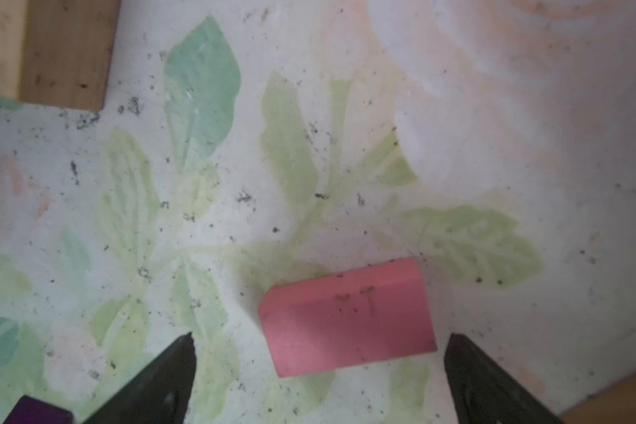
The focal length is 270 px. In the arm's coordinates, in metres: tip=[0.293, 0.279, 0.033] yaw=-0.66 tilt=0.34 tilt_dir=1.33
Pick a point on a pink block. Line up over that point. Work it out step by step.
Pink block: at (356, 317)
Spot straight below the gripper: (320, 339)
Gap right in the picture: about 0.013 m
Gap up in the picture: about 0.010 m
Picture right, in the arm's axes = (cos(yaw), sin(yaw)) = (cos(-0.66), sin(-0.66)) = (0.790, -0.613)
Picture up, in the arm's axes = (-sin(yaw), cos(yaw)) = (0.613, 0.790)
Move = gap right * picture right + gap up * picture up = 0.013 * (0.790, -0.613) + 0.010 * (0.613, 0.790) = (0.016, 0.000) m
Goal = tip + move = (0.293, 0.279) + (0.016, 0.000) = (0.309, 0.279) m
Distance to move = sqrt(0.016^2 + 0.000^2) = 0.016 m
Lined up before the move (within 0.02 m)? 0.016 < 0.02, so yes
